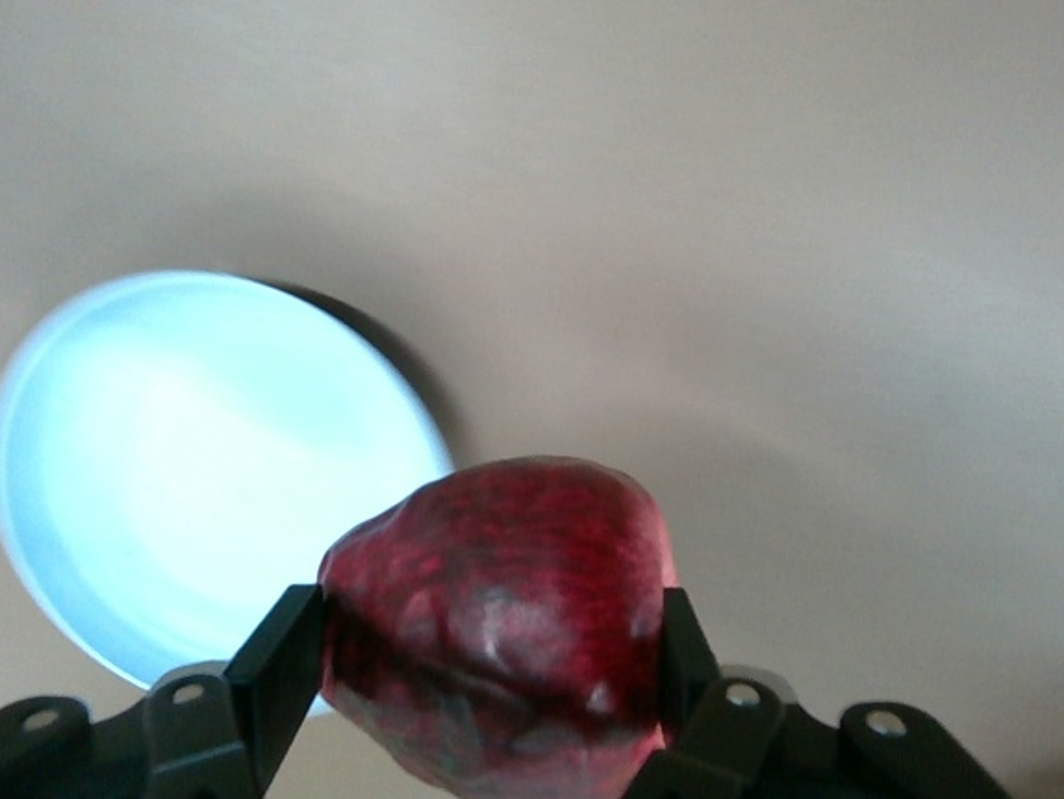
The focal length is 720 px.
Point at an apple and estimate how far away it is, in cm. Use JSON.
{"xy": [494, 631], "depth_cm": 12.8}
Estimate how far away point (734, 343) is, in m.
0.29
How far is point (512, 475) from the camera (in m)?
0.15
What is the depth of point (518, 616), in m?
0.13
